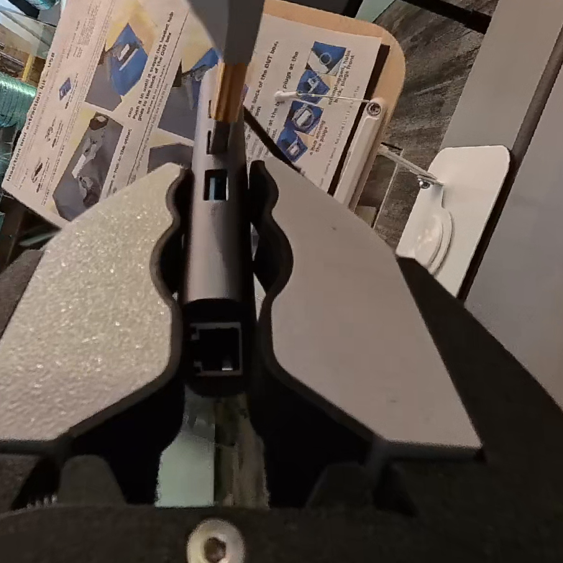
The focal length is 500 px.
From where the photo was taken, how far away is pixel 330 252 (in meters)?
0.097

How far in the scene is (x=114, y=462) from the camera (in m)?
0.072

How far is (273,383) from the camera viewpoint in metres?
0.075

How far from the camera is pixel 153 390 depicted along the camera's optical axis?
0.233 feet

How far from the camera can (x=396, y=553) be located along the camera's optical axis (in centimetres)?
5.6

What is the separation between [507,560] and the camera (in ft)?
0.201

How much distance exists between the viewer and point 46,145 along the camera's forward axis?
56.5 cm

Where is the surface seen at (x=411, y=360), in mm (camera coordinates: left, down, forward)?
(-18, 11, 80)

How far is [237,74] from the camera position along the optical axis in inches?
4.28

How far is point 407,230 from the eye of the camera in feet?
2.057
